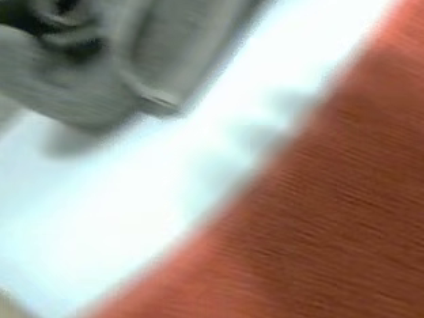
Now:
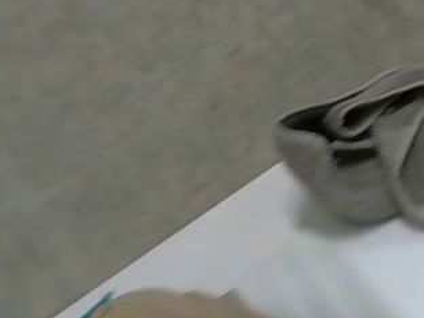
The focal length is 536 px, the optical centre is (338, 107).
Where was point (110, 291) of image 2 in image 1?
out of view
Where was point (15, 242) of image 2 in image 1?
out of view
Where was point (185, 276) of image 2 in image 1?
out of view
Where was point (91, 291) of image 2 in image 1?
out of view
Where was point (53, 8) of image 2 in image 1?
out of view
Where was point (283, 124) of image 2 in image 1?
out of view
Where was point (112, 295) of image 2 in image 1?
out of view
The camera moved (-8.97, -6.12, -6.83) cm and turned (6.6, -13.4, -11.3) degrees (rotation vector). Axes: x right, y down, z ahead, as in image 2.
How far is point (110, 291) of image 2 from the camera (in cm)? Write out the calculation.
Match in image 1: out of view, so can't triangulate
Estimated depth ≈ 57.4 cm
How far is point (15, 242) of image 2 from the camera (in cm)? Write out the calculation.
Match in image 1: out of view, so can't triangulate
Estimated depth ≈ 56.0 cm
